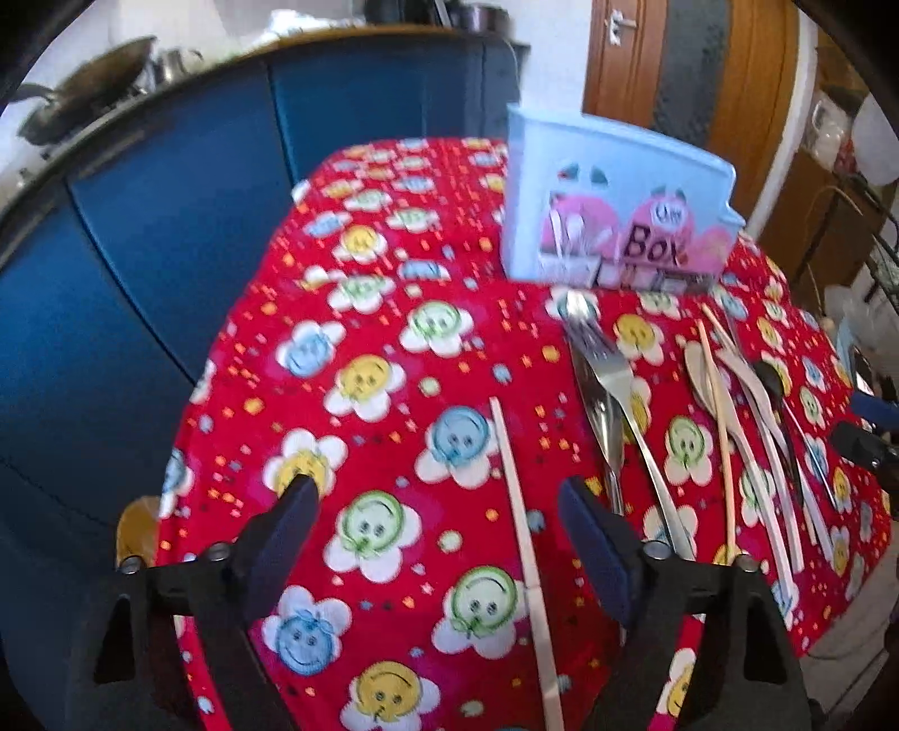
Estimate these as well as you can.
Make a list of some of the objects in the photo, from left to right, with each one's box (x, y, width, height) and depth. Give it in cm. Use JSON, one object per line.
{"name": "light blue plastic box", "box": [501, 105, 243, 188], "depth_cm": 16.9}
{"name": "silver metal fork", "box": [562, 291, 133, 269], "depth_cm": 16.0}
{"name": "wooden chopstick", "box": [696, 319, 42, 246], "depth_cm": 15.6}

